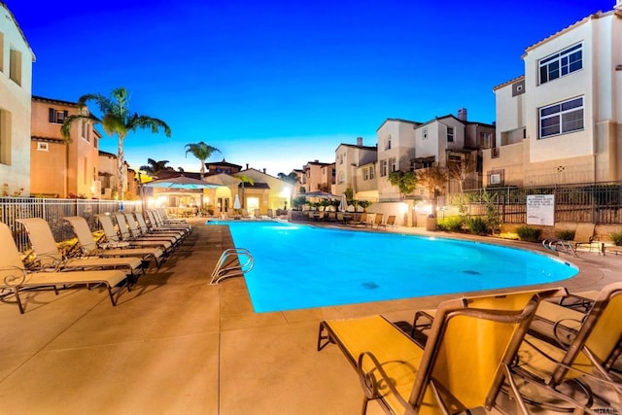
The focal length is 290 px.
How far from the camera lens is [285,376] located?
2480 millimetres

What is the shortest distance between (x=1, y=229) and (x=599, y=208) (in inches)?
715

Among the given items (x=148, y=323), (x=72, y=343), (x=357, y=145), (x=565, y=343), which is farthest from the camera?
(x=357, y=145)

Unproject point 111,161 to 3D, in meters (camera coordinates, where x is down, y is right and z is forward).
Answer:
(-4.65, -20.34, 29.31)

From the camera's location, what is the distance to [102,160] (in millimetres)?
28359

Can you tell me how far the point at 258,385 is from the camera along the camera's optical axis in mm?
2359

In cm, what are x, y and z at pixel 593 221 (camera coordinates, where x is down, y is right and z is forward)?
(55, 1143, 1165)

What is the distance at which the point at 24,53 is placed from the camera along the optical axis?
11312mm

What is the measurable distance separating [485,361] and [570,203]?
15.1m

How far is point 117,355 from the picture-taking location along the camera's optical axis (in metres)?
2.81

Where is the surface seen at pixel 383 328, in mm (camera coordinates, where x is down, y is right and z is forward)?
(1112, 663, 2635)

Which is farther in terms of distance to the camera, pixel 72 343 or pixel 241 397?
pixel 72 343

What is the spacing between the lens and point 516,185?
1864 centimetres

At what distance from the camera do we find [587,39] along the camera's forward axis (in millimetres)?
14359

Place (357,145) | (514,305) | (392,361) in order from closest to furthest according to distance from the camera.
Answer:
(514,305) < (392,361) < (357,145)

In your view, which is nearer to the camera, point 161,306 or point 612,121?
point 161,306

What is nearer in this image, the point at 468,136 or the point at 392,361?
the point at 392,361

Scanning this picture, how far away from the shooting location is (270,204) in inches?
1302

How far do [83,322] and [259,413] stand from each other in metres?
2.87

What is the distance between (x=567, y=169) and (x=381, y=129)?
1740cm

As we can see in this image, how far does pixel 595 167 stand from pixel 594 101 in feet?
10.8

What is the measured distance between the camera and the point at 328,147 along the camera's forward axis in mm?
60094

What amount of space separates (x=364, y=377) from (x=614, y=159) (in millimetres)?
19257
